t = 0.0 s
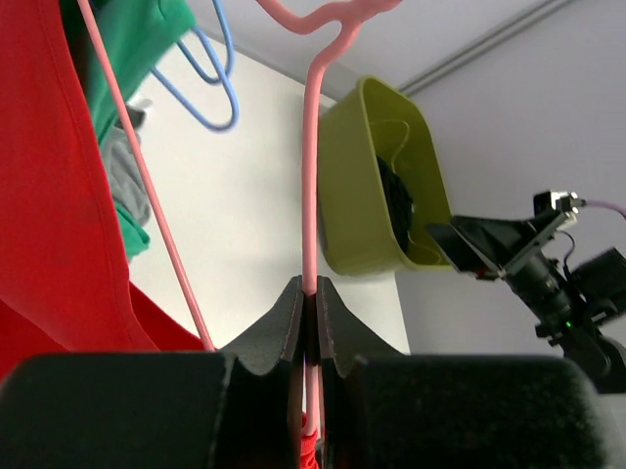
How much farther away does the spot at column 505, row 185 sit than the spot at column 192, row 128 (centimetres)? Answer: about 22.7cm
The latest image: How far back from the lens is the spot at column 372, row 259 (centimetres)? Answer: about 66.6cm
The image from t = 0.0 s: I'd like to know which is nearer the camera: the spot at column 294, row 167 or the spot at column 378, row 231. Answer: the spot at column 378, row 231
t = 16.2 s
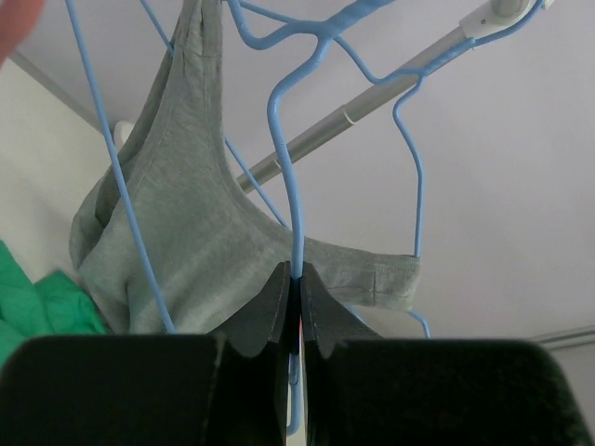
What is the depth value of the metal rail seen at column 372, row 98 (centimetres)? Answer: about 33.4cm
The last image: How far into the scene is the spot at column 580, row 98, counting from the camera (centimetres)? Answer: about 46.4cm
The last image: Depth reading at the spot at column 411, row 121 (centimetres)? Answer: about 51.2cm
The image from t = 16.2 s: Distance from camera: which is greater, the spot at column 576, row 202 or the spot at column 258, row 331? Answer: the spot at column 576, row 202
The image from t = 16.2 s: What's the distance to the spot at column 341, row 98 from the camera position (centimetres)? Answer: about 50.0cm
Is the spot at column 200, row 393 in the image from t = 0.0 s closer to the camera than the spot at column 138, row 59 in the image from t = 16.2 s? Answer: yes
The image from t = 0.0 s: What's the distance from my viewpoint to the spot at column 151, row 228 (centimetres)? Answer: about 50.2cm
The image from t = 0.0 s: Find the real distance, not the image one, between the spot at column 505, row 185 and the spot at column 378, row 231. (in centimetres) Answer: about 37.2cm
